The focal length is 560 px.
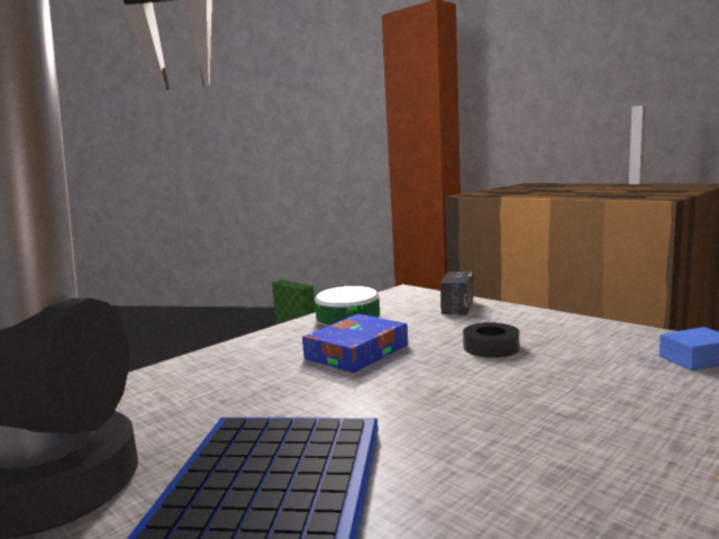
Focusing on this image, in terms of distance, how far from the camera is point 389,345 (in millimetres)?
605

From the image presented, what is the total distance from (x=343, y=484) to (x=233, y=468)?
0.08 meters

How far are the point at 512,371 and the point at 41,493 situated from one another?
1.314 feet

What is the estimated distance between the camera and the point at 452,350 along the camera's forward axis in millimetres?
608

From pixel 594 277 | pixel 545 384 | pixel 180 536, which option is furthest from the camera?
pixel 594 277

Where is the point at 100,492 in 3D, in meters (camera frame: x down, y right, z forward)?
(0.146, -0.169, 0.367)

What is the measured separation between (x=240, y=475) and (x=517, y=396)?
9.82 inches

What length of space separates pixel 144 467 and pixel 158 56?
0.43m

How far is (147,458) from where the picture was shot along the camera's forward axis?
42.8 cm

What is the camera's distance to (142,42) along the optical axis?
23.25 inches

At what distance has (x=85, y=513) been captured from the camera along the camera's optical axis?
36.2 centimetres

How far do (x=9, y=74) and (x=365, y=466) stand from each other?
0.33 meters

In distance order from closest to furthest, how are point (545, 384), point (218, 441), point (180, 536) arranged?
point (180, 536)
point (218, 441)
point (545, 384)

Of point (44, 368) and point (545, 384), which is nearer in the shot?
point (44, 368)

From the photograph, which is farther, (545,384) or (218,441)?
(545,384)

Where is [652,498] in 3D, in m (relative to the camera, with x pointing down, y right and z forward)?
(0.141, 0.180, 0.345)

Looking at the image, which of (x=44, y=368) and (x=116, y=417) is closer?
(x=44, y=368)

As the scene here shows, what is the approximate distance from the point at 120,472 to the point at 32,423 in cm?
6.9

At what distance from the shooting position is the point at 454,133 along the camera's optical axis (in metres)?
2.21

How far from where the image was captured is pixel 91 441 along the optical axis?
387 millimetres

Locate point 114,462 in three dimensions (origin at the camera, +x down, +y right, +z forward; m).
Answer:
(0.129, -0.164, 0.376)

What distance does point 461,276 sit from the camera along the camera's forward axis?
0.76 metres

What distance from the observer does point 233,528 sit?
0.32 metres
